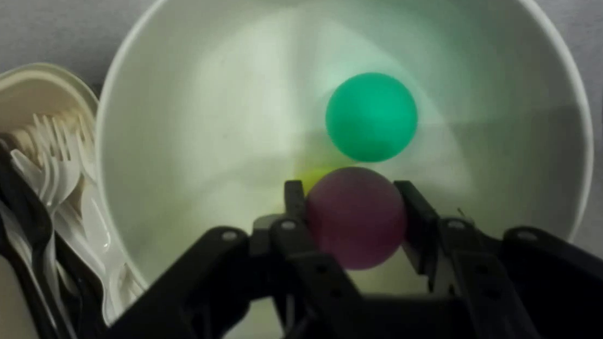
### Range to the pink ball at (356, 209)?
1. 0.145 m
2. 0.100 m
1.

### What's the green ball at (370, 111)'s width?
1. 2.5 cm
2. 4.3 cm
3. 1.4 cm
2.

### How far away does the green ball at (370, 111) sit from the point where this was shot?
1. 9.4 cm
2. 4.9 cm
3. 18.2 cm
3.

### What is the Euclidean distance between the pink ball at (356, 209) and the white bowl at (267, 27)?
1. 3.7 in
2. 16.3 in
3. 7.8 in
1.

